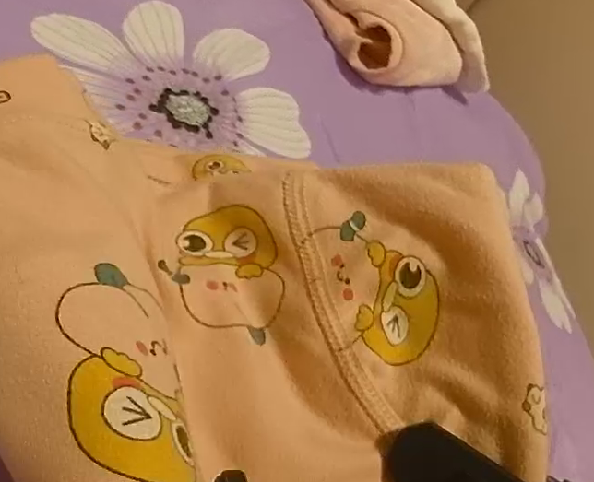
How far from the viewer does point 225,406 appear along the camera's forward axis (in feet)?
0.46

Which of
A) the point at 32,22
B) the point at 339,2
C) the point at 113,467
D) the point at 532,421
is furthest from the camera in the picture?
the point at 339,2

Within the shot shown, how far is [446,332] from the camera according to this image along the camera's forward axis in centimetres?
15.8

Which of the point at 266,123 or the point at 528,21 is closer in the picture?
the point at 266,123

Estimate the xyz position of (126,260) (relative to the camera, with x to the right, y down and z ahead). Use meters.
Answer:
(-0.037, 0.004, 0.120)

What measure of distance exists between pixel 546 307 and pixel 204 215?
62.2cm

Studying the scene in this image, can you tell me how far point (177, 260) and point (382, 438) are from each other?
76mm

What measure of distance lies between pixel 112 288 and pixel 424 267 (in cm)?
9.2

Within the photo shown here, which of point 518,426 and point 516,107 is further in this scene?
point 516,107

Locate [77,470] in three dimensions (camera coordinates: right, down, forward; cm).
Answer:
(-3.4, 3.7, 8.1)

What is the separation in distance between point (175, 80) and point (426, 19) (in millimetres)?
325

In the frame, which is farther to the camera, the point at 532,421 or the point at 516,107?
the point at 516,107

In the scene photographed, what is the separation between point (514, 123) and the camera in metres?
0.87

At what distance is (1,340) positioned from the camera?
0.302 ft

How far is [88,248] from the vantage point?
0.11 metres

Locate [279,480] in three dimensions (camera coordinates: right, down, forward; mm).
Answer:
(-3, 60, 135)

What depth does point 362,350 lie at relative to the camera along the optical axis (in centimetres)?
15.7

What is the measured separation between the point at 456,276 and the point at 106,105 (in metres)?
0.24

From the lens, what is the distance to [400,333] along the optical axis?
16.1 centimetres

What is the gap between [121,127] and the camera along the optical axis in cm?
31.6

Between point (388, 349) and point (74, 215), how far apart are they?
0.09 meters

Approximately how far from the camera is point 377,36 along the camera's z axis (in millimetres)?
540

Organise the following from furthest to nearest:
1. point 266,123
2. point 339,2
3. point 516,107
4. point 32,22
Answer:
point 516,107 > point 339,2 > point 266,123 > point 32,22
